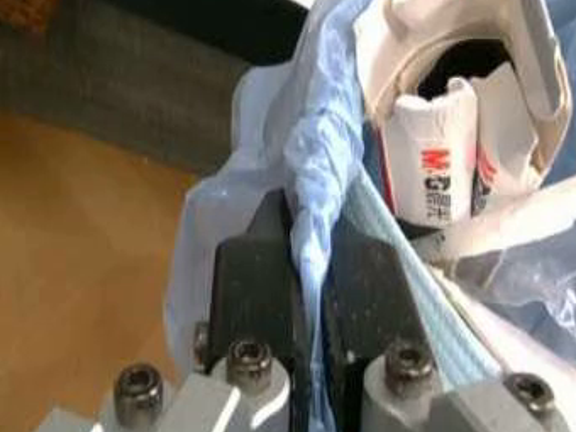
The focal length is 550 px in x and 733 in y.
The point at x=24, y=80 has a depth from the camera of 1.013 m.
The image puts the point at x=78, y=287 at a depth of 0.979 m.
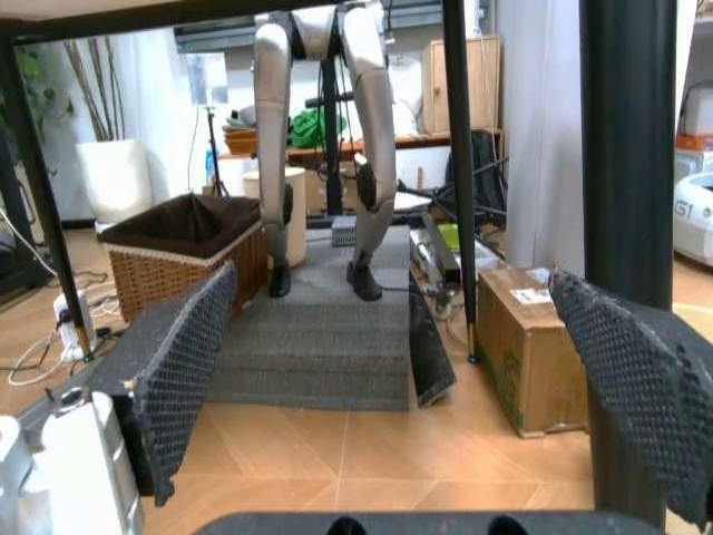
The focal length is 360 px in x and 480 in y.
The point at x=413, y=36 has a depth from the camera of 2.266 m.
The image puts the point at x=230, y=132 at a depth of 2.247 m.
